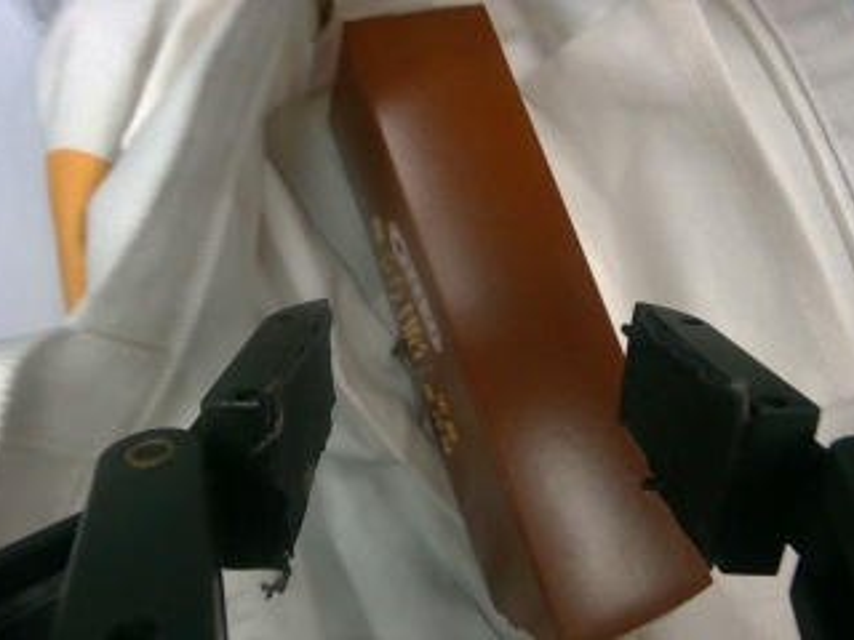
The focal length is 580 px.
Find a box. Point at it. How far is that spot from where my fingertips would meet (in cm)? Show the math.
Where the fingertips would meet: pixel (466, 353), depth ≈ 11.2 cm
Box: pixel (484, 308), depth ≈ 16.0 cm
Ahead = object depth − fingertip depth = 16.0 − 11.2 = 4.8 cm
Right of the fingertips ≈ 0.9 cm
Down from the fingertips ≈ -1.0 cm
Total distance = √(ahead² + right² + down²) = √(4.8² + 0.9² + (-1.0)²) = 5.0 cm
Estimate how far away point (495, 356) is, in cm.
15.8
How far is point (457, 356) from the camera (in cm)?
15.7
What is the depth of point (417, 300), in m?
0.173
